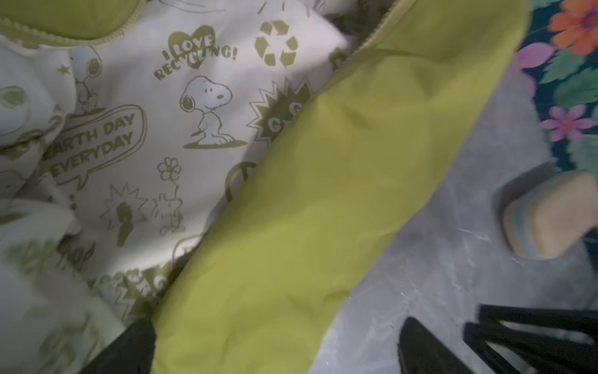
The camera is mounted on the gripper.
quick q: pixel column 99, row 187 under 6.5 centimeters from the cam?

nope

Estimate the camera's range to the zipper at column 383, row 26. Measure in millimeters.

171

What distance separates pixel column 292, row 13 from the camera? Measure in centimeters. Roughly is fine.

20

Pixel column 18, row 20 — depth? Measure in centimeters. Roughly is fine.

13

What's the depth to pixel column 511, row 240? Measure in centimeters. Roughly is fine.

38

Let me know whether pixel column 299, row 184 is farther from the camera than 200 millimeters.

nope

